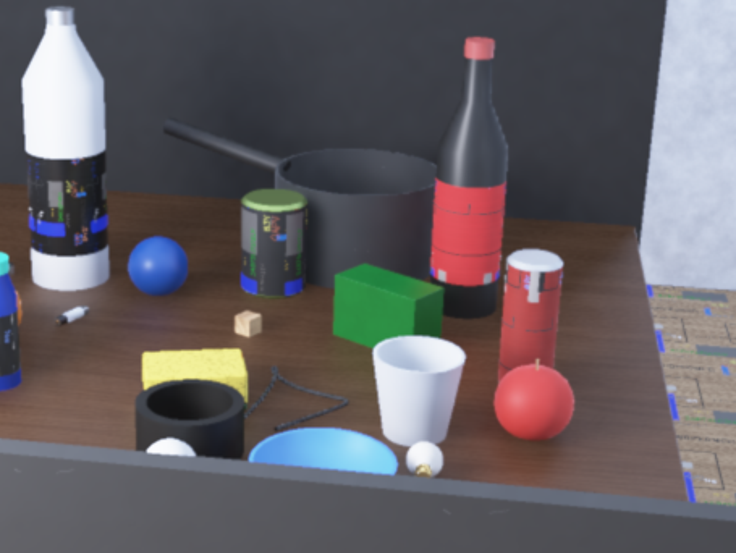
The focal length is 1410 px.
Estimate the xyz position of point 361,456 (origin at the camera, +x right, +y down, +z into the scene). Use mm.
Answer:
(-6, 155, 1208)

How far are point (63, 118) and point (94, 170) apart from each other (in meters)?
0.071

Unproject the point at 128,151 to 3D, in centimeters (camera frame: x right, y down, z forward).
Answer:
(-33.2, -17.4, 194.7)

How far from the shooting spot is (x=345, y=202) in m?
1.590

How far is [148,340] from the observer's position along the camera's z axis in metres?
1.469

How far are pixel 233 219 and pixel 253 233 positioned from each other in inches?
11.62

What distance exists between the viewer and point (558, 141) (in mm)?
1874

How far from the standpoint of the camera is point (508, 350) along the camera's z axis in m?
1.369

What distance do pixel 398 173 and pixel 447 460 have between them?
0.597 meters

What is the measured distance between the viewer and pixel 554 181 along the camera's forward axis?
6.214ft

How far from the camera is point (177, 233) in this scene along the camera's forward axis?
179.5 cm

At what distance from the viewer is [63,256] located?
5.187ft

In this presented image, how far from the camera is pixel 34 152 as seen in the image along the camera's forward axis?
1.549 meters

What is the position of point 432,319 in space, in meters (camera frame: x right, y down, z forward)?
(0.066, 0.044, 1.452)

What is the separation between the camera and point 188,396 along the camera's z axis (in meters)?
1.265

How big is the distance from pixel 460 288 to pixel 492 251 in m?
0.054

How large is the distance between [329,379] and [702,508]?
55.9 centimetres
